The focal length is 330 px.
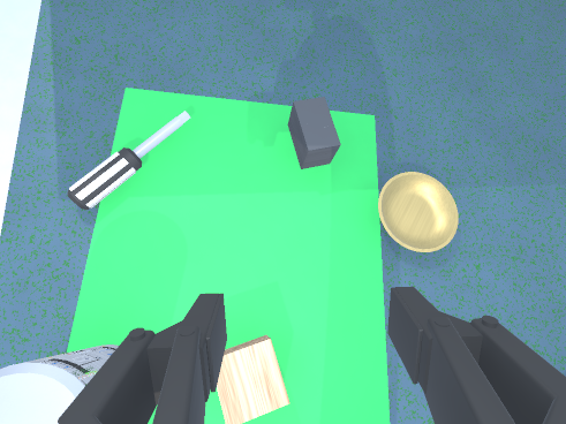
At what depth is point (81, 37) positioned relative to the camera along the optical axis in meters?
0.35

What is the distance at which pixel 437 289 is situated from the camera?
31.2 cm

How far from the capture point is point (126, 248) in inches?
11.38

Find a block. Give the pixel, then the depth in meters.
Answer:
(250, 381), 0.230 meters

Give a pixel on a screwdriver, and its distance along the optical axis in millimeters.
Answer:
(118, 168), 286 millimeters

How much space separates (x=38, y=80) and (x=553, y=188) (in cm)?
54.9

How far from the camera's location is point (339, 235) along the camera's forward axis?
1.035ft

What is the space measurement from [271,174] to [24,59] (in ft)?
4.68

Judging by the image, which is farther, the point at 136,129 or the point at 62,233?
the point at 136,129

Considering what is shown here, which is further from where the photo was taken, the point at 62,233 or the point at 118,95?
the point at 118,95

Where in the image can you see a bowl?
(417, 212)

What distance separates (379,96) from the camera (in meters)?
0.37

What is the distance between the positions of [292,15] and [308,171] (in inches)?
7.88

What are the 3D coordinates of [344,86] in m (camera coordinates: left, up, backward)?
(-0.068, 0.140, -0.368)

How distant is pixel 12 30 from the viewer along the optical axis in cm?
127.2

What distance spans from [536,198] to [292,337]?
30.1cm

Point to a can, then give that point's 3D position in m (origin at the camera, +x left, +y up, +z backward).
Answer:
(43,388), at (0.114, -0.084, -0.160)

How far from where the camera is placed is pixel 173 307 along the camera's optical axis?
280 mm

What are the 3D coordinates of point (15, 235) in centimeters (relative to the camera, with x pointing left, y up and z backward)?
(22.6, -2.0, -28.2)

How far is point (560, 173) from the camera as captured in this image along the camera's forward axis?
0.37m

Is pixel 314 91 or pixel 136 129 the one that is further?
pixel 314 91
